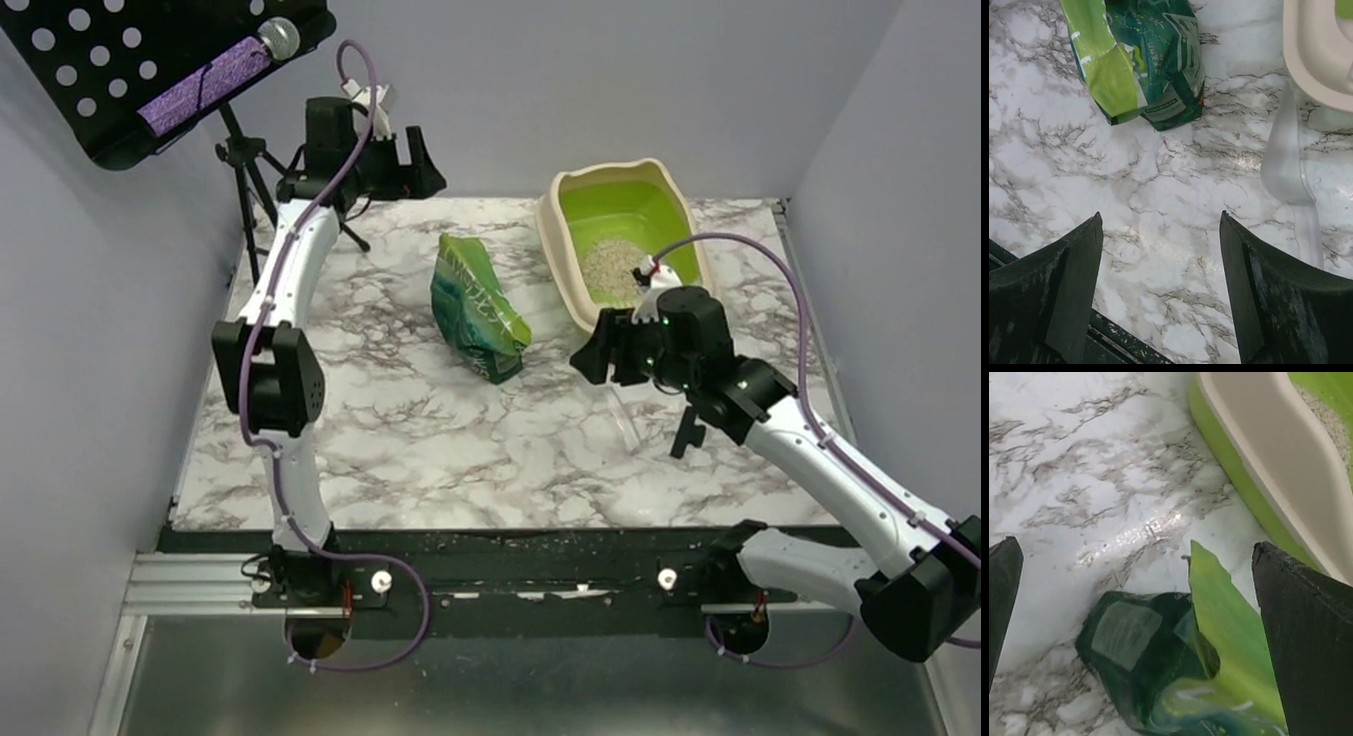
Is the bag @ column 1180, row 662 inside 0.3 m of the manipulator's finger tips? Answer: yes
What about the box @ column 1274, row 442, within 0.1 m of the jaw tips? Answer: no
